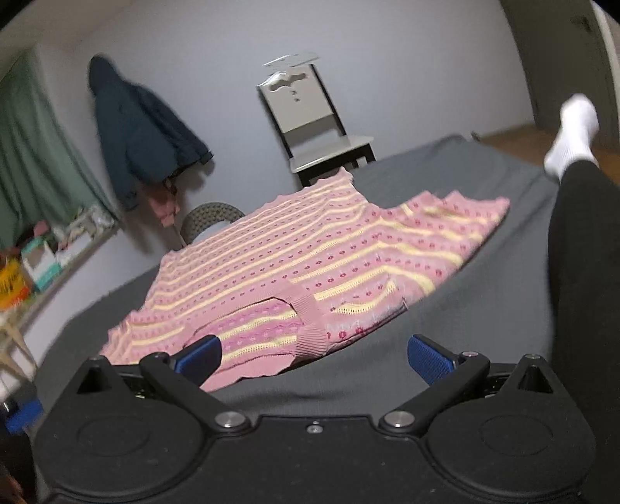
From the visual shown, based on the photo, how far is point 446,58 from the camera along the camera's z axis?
1.461m

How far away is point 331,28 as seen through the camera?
1331mm

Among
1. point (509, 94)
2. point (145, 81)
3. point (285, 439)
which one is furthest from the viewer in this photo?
point (509, 94)

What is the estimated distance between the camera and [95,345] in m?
0.509

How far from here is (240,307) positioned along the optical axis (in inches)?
15.85

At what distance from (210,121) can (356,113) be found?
2.967 ft

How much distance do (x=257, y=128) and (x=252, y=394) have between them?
1.681m

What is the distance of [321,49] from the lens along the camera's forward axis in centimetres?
139.8

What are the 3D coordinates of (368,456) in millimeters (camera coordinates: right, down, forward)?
(10, 35, 45)

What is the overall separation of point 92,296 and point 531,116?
3.269m

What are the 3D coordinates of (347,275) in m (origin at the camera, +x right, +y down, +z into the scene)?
(0.038, 0.007, 0.358)

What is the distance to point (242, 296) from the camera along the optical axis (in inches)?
16.66

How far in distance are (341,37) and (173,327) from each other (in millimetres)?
1843

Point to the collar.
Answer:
(306, 322)

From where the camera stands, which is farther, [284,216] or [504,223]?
[284,216]

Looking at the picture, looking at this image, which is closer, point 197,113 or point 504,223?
point 504,223

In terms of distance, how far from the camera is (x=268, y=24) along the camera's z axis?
4.195 ft

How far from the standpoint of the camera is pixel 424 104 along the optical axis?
161.8 cm

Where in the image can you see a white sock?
(574, 132)

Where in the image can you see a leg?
[581, 248]
